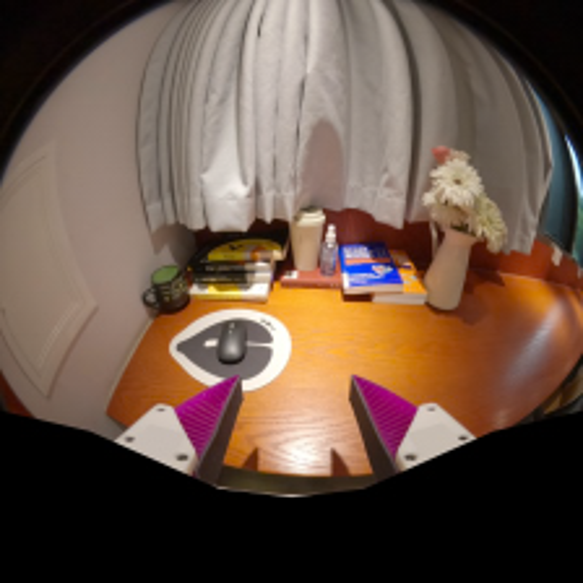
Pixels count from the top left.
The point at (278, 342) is 0.0 cm above the work surface.
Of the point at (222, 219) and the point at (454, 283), the point at (454, 283) is lower.
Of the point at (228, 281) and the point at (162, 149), the point at (228, 281) is lower.
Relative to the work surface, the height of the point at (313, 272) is 2.5 cm.
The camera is 36.6 cm above the work surface.
